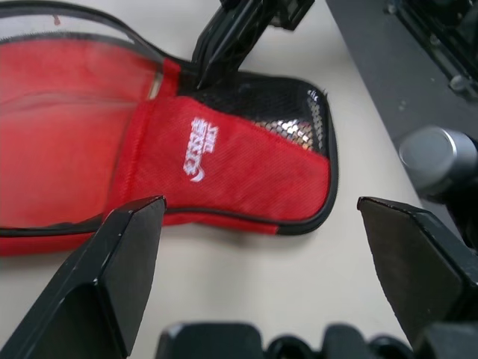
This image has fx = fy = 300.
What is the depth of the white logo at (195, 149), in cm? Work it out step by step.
Actual size ~ 1.4 cm
Opposite edges: (187, 148), (211, 153)
Apparent size = sqrt((211 - 187)**2 + (153 - 148)**2) = 25 px
Distance = focal length * actual size / apparent size = 300 * 1.4 / 25 = 16.8 cm
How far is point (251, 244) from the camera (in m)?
0.166
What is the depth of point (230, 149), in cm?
17.6
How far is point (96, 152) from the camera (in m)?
0.172
